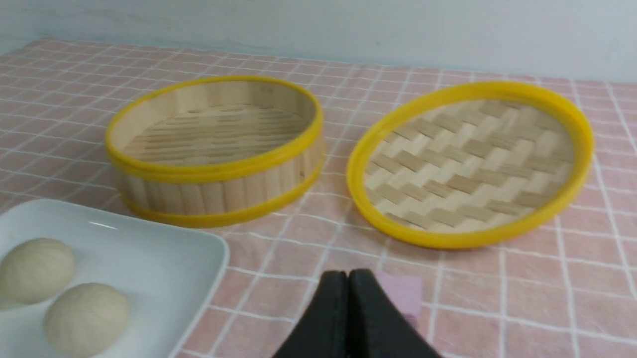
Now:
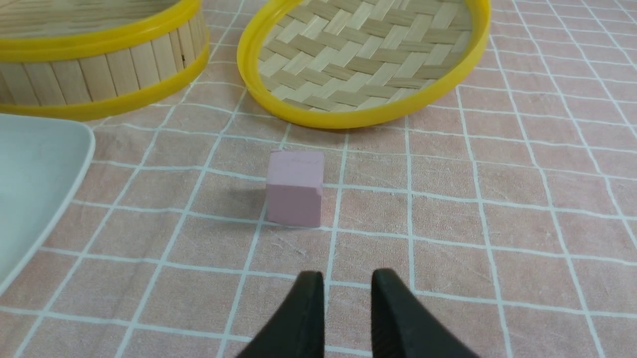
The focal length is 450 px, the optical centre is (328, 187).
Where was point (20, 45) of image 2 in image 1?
[179, 170]
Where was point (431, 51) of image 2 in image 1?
[530, 177]
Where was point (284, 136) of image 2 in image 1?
[385, 250]
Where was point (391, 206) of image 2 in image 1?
[483, 331]
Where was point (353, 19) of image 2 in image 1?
[455, 138]
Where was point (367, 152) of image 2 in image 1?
[462, 272]
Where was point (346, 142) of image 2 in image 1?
[442, 259]
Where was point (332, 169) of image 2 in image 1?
[427, 288]
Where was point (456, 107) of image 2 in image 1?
[554, 227]
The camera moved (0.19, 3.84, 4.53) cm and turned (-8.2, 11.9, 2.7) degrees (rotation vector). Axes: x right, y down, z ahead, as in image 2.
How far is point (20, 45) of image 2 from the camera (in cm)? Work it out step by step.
Same point in image 1: (179, 170)
Lens distortion: small
With the camera's turn undone = (179, 170) rotated by (8.2, -11.9, -2.7) degrees = (60, 110)
Disparity in y = 110 − 45 = 65 px
Pixels from centre = 110 − 187 = -77 px
Depth = (focal length × move down − pixels from centre × move ahead) ÷ disparity = (450 × 3.84 − (-77) × 4.53) ÷ 65 = (1728 − (-348.81)) ÷ 65 = 2076.81 ÷ 65 = 32.0 cm
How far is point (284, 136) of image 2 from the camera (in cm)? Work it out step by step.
Same point in image 1: (385, 250)
Lens distortion: small
With the camera's turn undone = (385, 250) rotated by (8.2, -11.9, -2.7) degrees = (292, 184)
Disparity in y = 184 − 136 = 48 px
Pixels from centre = 184 − 187 = -3 px
Depth = (focal length × move down − pixels from centre × move ahead) ÷ disparity = (450 × 3.84 − (-3) × 4.53) ÷ 48 = (1728 − (-13.59)) ÷ 48 = 1741.59 ÷ 48 = 36.3 cm
